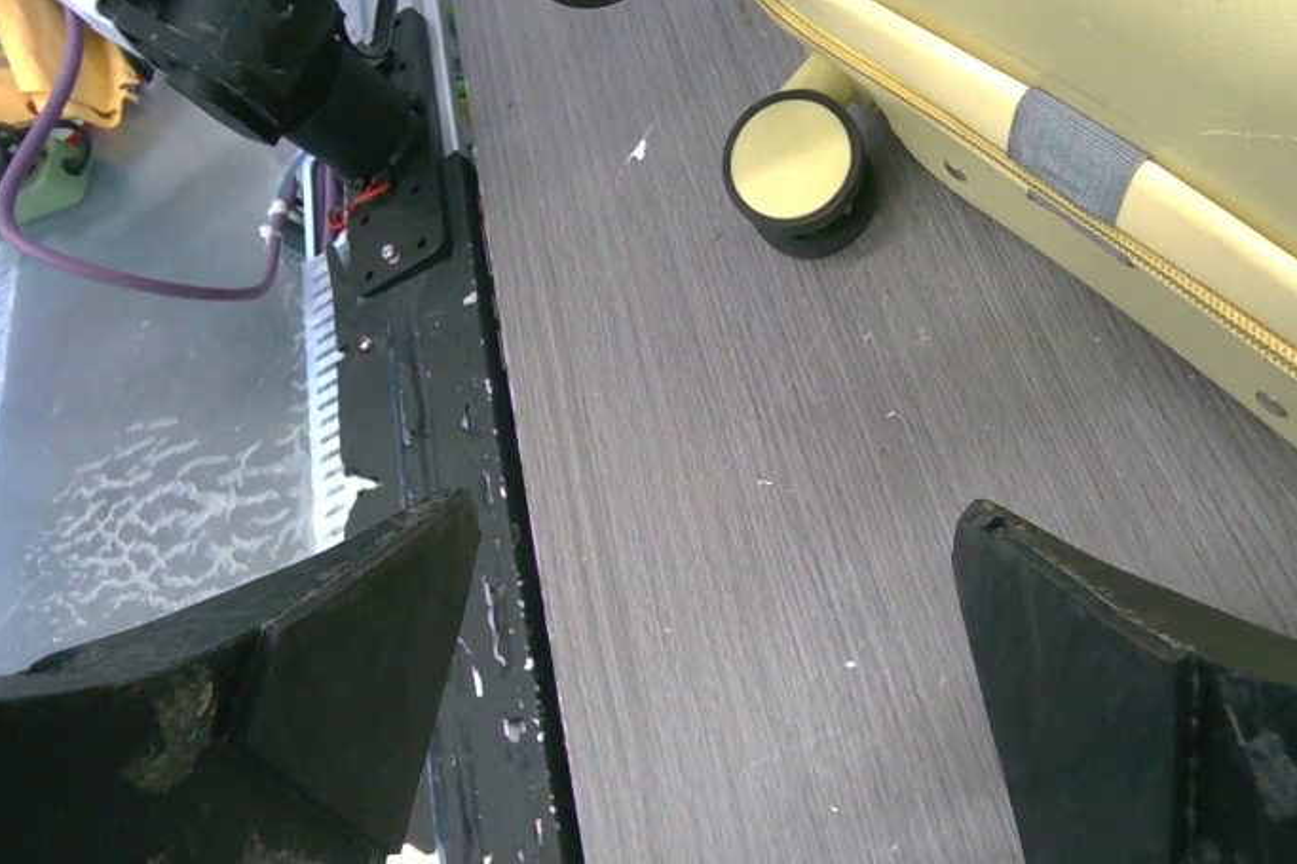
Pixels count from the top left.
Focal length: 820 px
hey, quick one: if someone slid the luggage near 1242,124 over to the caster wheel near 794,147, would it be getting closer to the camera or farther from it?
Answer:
farther
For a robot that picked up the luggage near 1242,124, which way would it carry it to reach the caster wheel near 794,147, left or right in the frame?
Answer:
left
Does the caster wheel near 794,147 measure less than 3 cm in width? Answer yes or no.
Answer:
no
